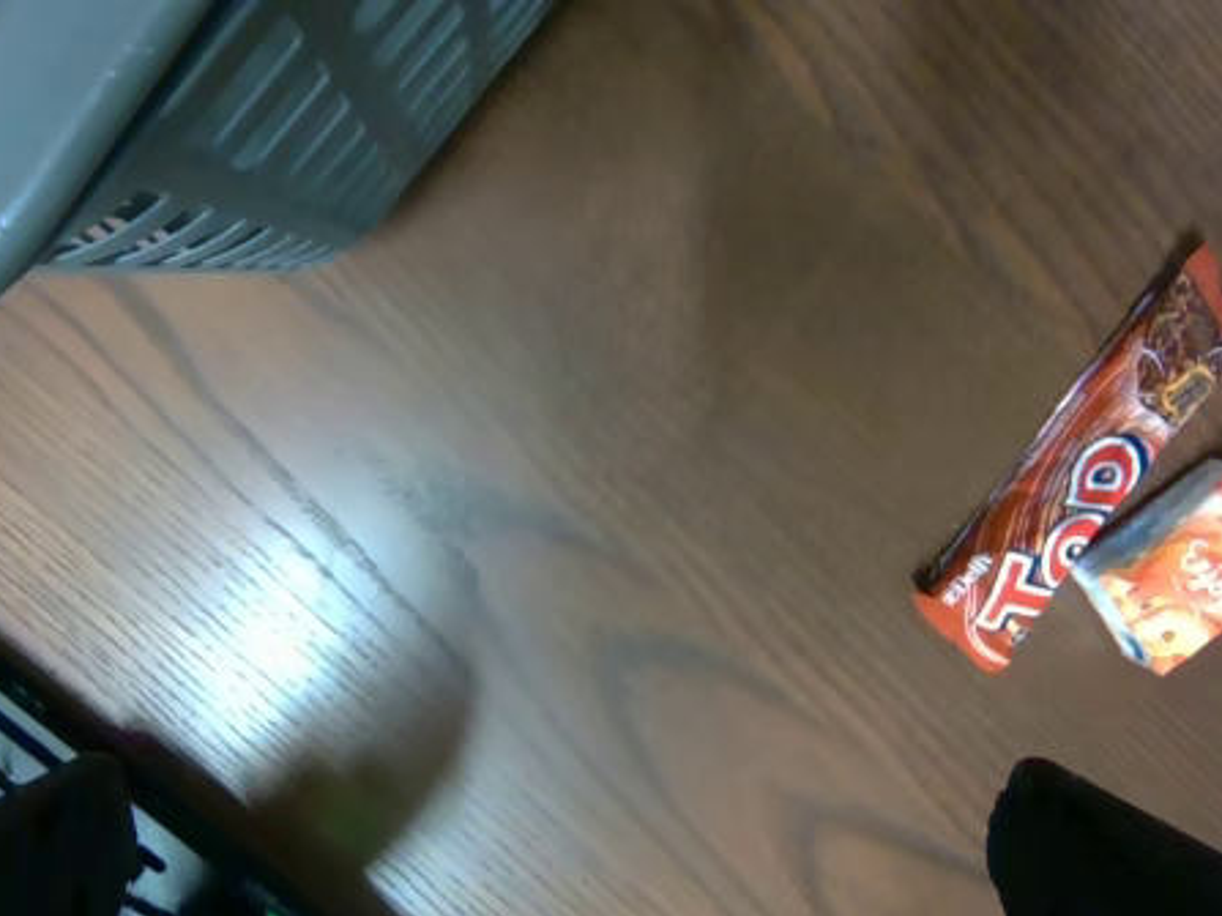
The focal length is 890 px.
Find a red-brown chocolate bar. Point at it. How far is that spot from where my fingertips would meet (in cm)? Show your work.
Where the fingertips would meet: pixel (550, 808), depth ≈ 9.5 cm
Red-brown chocolate bar: pixel (1182, 340), depth ≈ 33.6 cm
Ahead = object depth − fingertip depth = 33.6 − 9.5 = 24.1 cm
Right of the fingertips ≈ 23.9 cm
Down from the fingertips ≈ -9.3 cm
Straight-line distance = √(ahead² + right² + down²) = √(24.1² + 23.9² + (-9.3)²) = 35.2 cm
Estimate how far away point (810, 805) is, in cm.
38.1
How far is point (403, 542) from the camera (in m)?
0.368
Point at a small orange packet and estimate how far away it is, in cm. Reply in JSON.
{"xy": [1204, 550], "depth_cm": 33.3}
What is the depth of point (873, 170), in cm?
34.9
